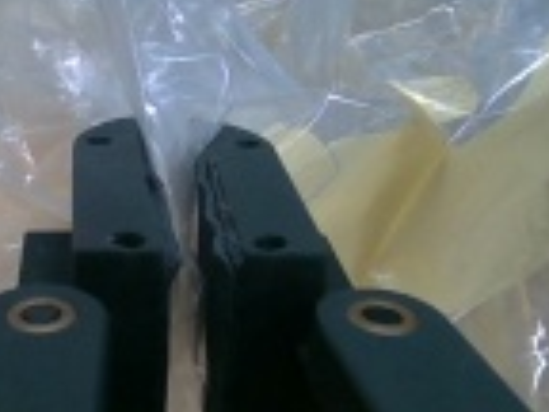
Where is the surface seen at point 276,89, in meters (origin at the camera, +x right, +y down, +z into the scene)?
(0.000, -0.021, 0.153)

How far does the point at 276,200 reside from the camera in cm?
9.6

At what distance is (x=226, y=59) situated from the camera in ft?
0.497

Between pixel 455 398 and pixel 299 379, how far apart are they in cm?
2.3

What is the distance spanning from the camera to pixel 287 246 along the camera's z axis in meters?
0.087

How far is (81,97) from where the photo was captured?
14.1cm

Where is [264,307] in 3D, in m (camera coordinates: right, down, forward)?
(-0.001, 0.010, 0.086)

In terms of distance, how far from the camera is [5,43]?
15.1cm

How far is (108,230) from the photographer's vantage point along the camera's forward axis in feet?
0.281

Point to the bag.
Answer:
[482, 127]

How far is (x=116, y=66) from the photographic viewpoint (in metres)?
0.145

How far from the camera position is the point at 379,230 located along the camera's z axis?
0.484ft
